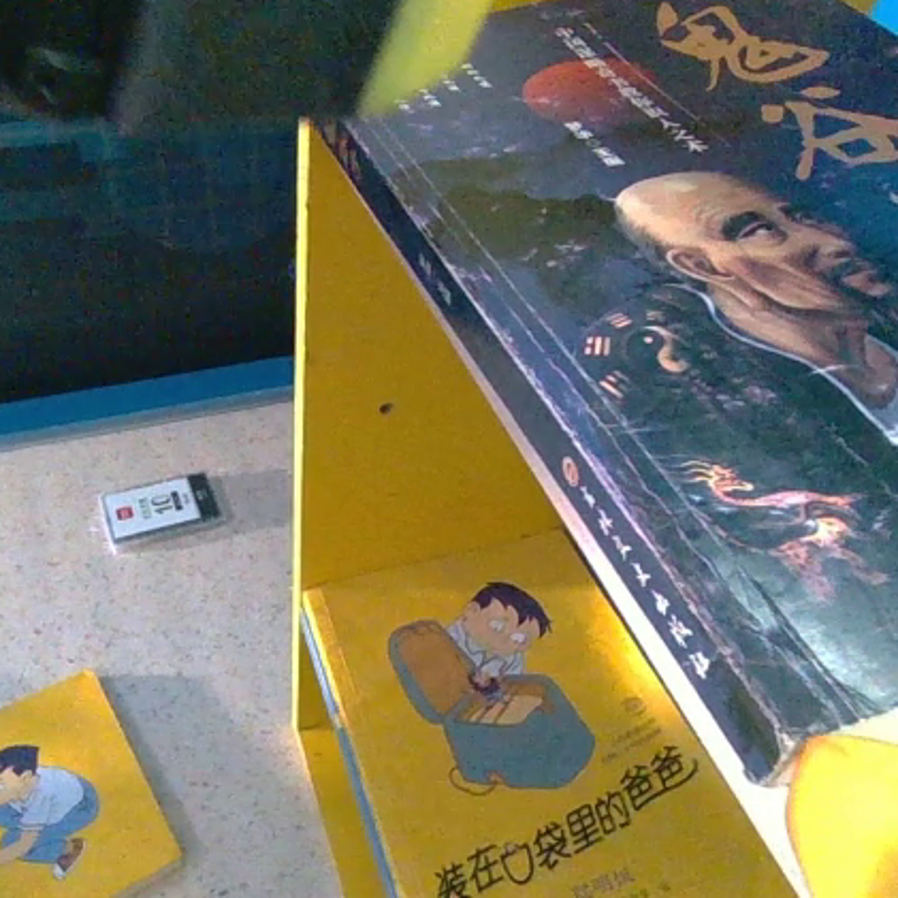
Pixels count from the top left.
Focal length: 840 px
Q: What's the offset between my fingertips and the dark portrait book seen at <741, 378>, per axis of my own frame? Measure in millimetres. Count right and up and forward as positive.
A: [+64, +23, +68]
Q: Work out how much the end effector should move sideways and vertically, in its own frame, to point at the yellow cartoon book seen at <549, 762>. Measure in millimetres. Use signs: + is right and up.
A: [+80, -199]
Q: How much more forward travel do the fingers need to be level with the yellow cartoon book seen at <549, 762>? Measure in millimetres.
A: 199
